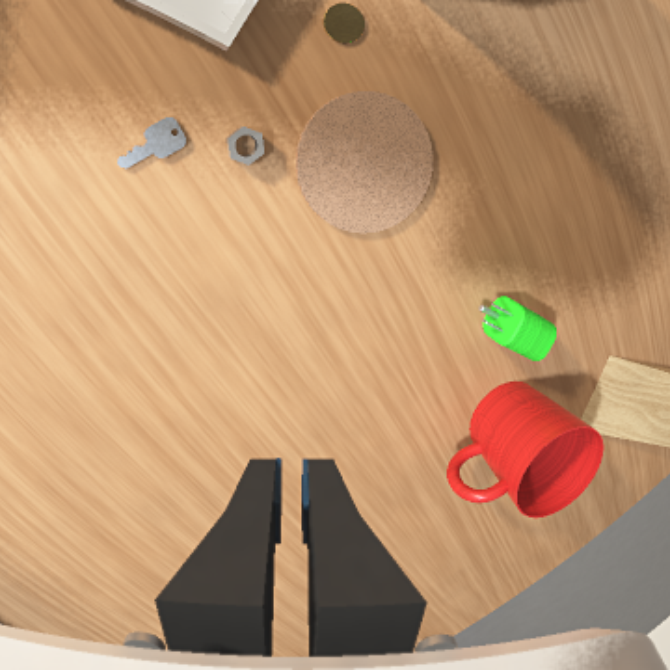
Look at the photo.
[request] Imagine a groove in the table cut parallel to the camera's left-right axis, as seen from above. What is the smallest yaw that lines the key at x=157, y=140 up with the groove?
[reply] ~24°
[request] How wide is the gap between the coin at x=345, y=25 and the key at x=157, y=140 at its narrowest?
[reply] ~10.0 cm
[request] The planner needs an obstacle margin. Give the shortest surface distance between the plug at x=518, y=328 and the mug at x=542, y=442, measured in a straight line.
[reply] ~3.1 cm
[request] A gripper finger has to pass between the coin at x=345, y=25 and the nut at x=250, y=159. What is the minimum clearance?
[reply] ~7.0 cm
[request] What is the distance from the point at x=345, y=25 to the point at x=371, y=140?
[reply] ~7.1 cm
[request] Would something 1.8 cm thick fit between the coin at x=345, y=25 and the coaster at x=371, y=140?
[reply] yes
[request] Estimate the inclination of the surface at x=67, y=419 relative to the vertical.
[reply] ~90°
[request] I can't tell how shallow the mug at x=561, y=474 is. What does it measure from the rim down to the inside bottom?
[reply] ~8.0 cm
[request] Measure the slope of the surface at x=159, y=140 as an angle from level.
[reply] ~1°
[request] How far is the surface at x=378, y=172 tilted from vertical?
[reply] ~90°
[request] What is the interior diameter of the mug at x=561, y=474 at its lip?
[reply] ~7.9 cm
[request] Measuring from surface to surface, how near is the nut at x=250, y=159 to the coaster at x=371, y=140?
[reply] ~2.0 cm
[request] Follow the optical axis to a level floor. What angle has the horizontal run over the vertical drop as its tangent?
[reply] ~29°
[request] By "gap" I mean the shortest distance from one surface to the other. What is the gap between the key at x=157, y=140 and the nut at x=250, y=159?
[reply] ~2.2 cm
